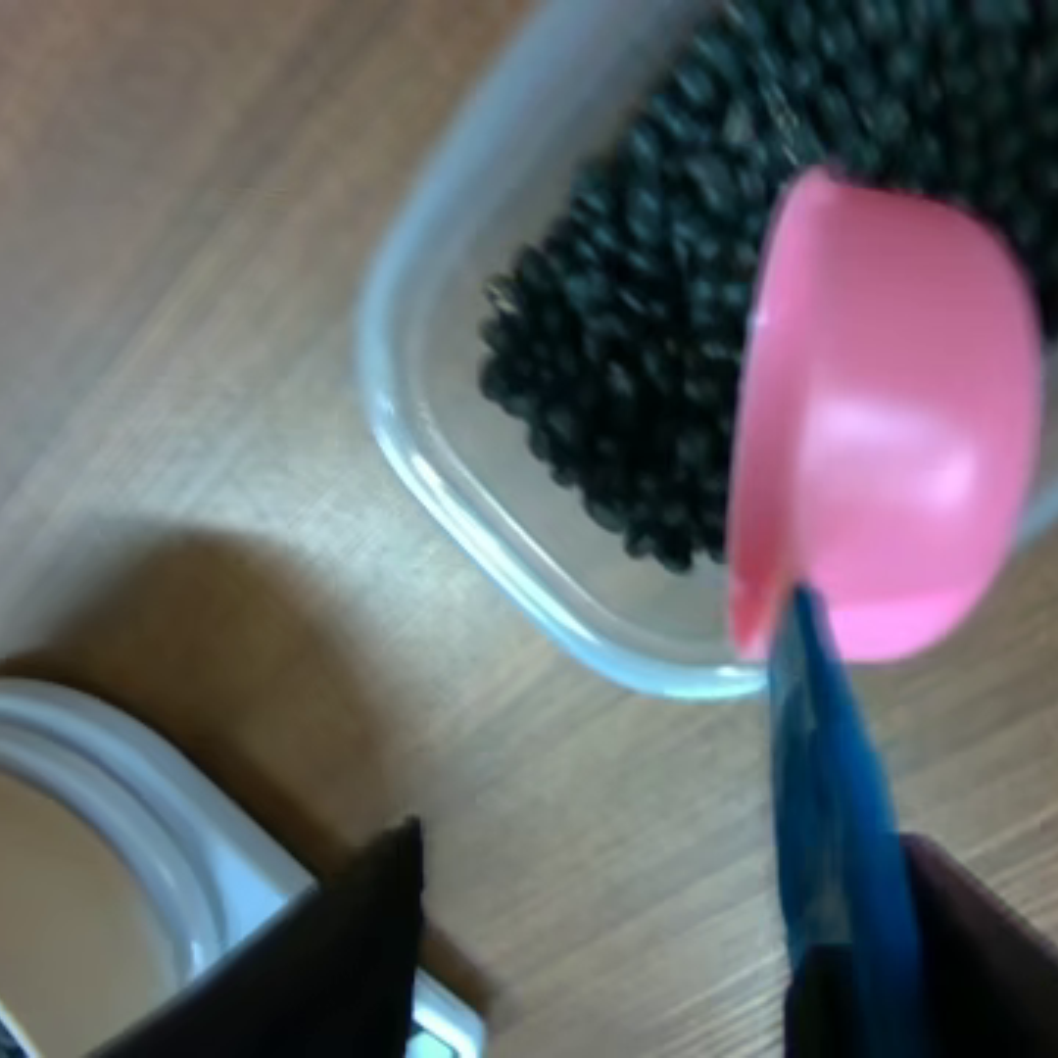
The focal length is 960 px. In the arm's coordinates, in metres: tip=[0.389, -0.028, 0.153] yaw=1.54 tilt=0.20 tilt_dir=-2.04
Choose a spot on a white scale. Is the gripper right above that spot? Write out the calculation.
White scale: at (22, 724)
Going straight down, the gripper lands at: (776, 453)
Offset right in the picture ≈ -0.234 m
Offset up in the picture ≈ -0.097 m
Picture right, in the arm's axes = (cos(yaw), sin(yaw)) = (cos(1.54), sin(1.54)) = (0.031, 1.000)
Picture up, in the arm's axes = (-sin(yaw), cos(yaw)) = (-1.000, 0.031)
Move = offset right × picture right + offset up × picture up = -0.234 × (0.031, 1.000) + (-0.097) × (-1.000, 0.031) = (0.090, -0.237) m
Goal = tip + move = (0.389, -0.028) + (0.090, -0.237) = (0.479, -0.265) m
Length of the move = √(0.090² + (-0.237)²) = 0.254 m
Lined up (within 0.02 m)? 0.254 ≥ 0.02, so no
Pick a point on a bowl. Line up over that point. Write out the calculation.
Bowl: at (636, 615)
Going straight down, the gripper lands at: (776, 453)
Offset right in the picture ≈ -0.023 m
Offset up in the picture ≈ -0.020 m
Picture right, in the arm's axes = (cos(yaw), sin(yaw)) = (cos(1.54), sin(1.54)) = (0.031, 1.000)
Picture up, in the arm's axes = (-sin(yaw), cos(yaw)) = (-1.000, 0.031)
Move = offset right × picture right + offset up × picture up = -0.023 × (0.031, 1.000) + (-0.020) × (-1.000, 0.031) = (0.019, -0.024) m
Goal = tip + move = (0.389, -0.028) + (0.019, -0.024) = (0.408, -0.052) m
Length of the move = √(0.019² + (-0.024)²) = 0.031 m
Lined up before moving (within 0.02 m)? 0.031 ≥ 0.02, so no
